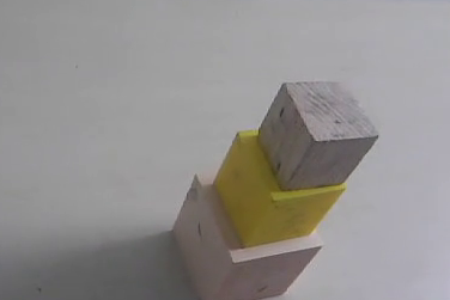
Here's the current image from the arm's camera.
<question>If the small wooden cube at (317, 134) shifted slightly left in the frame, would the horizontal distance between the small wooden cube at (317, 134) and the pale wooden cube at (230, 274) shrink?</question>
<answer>Yes.</answer>
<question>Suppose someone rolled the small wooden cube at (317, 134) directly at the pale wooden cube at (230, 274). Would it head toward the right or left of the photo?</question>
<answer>Left.</answer>
